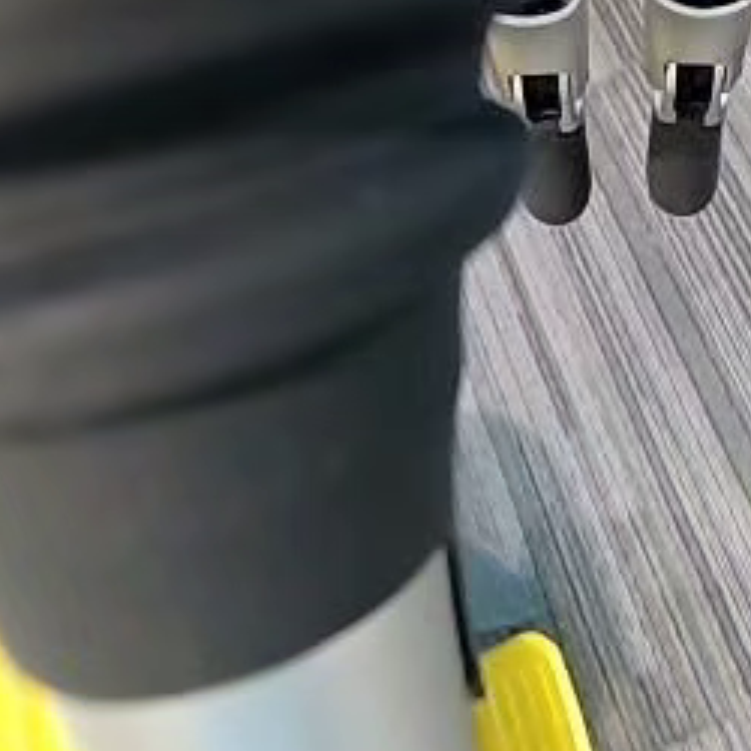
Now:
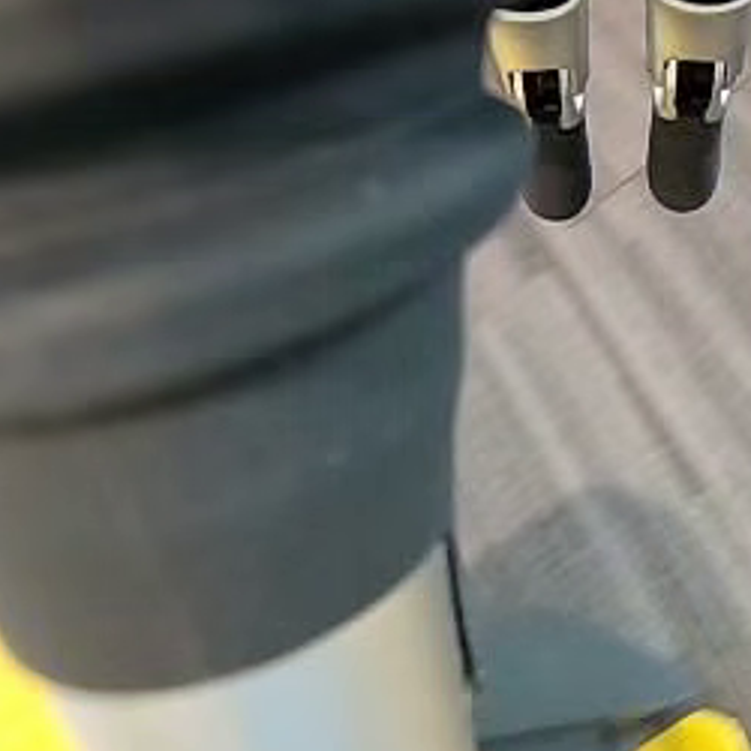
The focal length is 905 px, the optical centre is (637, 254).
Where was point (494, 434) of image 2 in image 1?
hidden
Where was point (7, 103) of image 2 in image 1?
on the gripper
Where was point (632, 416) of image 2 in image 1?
[527, 345]
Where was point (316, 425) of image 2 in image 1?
on the gripper
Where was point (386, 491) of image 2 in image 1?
on the gripper
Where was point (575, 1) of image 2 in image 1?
on the gripper
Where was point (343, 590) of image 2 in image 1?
on the gripper
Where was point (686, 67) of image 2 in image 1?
on the gripper
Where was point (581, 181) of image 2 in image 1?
on the gripper
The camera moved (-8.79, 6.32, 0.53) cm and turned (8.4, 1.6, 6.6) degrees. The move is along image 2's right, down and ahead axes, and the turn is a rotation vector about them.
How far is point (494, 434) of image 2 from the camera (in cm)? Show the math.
Same point in image 1: hidden, so can't triangulate
Estimated depth ~ 74.0 cm
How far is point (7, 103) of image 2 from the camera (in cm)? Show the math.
Same point in image 1: it moves with the camera, so can't triangulate
Estimated depth ~ 4.5 cm
